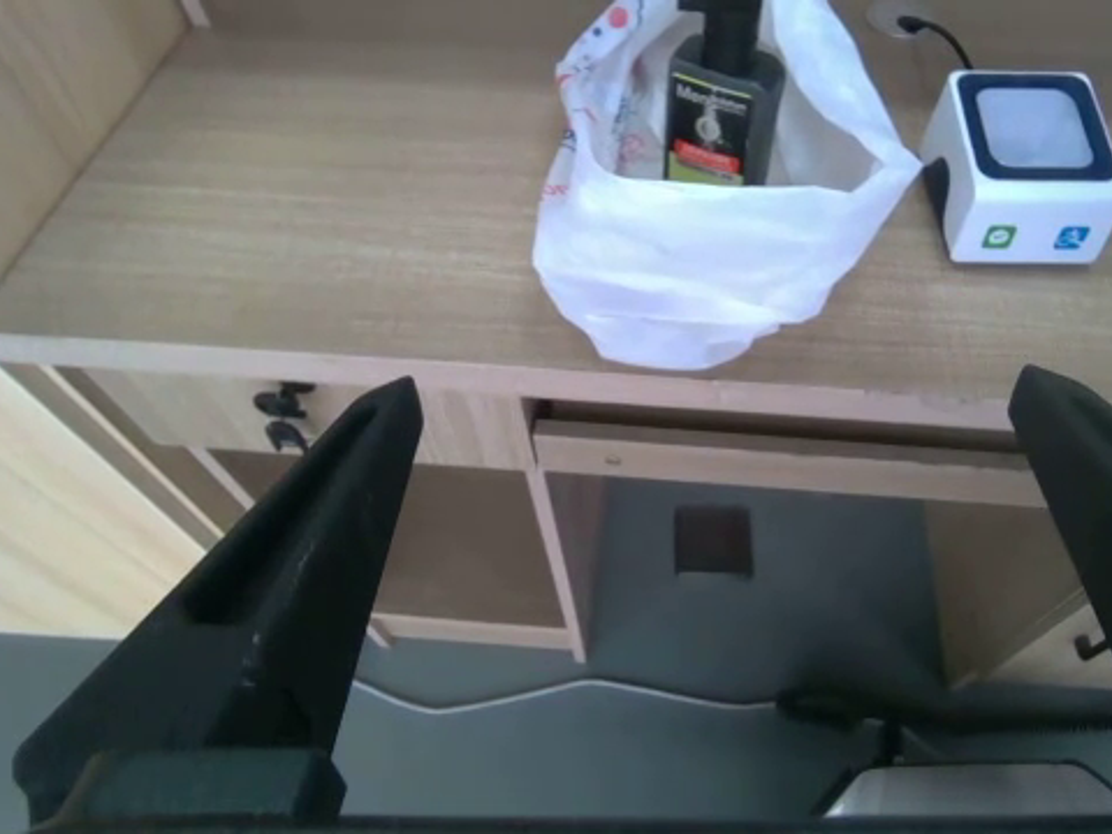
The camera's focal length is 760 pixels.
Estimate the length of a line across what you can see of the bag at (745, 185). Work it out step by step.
Physical size ≈ 19.5 cm
Endpoints: (545, 185), (906, 185)
Size in pixels = 906 − 545 = 361 px
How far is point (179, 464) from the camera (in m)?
0.610
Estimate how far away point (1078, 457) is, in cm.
10.8
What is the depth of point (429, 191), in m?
0.494
